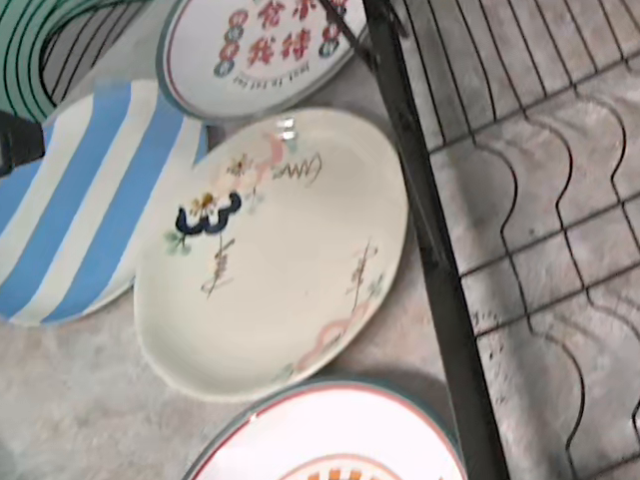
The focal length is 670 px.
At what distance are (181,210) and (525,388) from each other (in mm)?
286

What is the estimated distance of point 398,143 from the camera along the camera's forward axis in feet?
1.25

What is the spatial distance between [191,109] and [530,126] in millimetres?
275

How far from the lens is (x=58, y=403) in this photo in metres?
0.54

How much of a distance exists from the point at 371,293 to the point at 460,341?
0.09m

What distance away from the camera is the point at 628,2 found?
42.2cm

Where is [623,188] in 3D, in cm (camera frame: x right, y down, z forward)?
(17.5, -3.0, 36.6)

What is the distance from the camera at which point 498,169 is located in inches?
16.77

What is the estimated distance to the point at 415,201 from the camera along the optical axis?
0.36 meters

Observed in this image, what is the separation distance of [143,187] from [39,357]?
13.3 centimetres

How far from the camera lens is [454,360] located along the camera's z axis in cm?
32.2

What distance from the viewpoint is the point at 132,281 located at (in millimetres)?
550

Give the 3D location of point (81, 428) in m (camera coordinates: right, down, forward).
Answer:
(-0.143, 0.118, 0.522)

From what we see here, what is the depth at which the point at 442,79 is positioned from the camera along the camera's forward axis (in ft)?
1.58

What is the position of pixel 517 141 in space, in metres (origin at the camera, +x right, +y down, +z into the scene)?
(0.127, -0.061, 0.426)

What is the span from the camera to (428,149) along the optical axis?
0.44 meters
